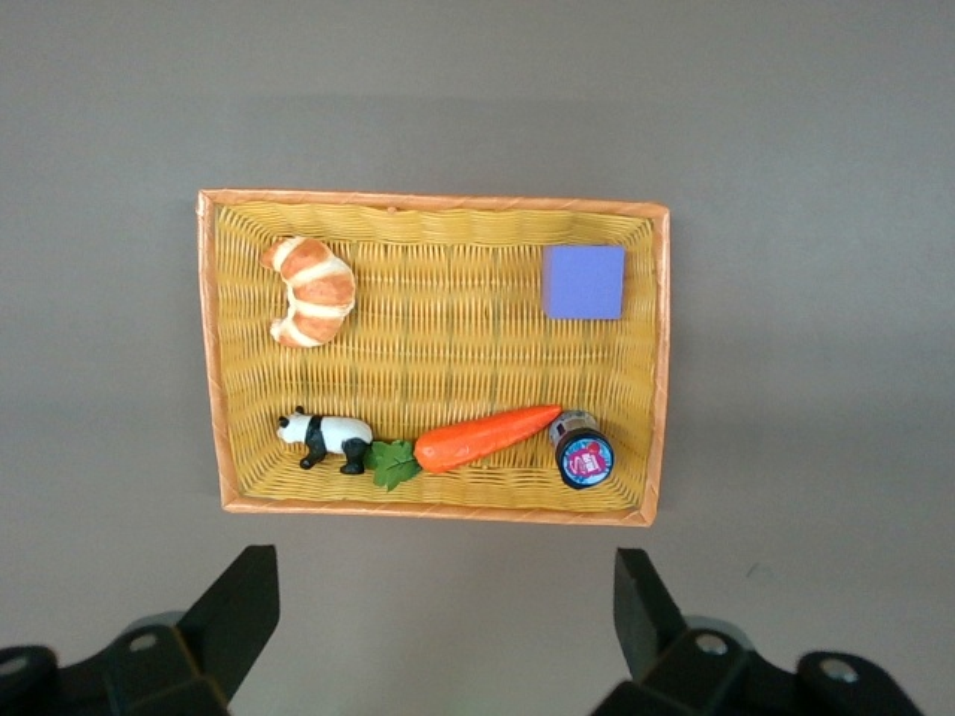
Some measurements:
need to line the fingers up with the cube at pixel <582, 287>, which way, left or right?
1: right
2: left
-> 1
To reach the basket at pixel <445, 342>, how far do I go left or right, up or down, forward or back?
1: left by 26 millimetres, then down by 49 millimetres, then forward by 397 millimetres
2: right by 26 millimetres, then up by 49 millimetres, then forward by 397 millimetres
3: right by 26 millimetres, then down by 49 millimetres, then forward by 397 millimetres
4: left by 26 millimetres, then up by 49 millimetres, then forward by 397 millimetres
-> 4
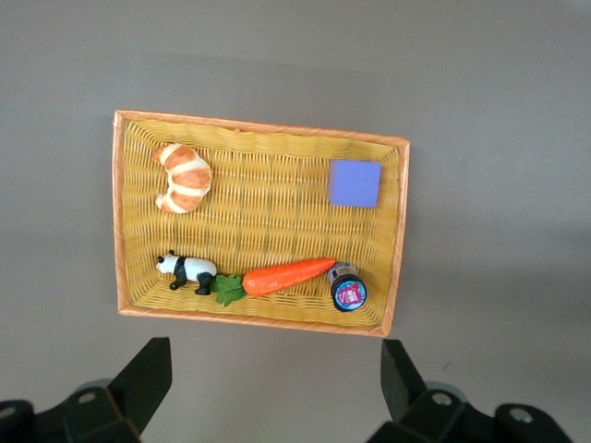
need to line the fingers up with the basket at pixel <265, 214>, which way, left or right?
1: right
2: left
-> 2
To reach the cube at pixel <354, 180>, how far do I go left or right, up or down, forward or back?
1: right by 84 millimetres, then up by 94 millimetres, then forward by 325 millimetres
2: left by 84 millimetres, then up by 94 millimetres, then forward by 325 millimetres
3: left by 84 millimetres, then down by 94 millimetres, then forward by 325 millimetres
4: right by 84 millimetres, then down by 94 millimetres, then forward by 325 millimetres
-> 1
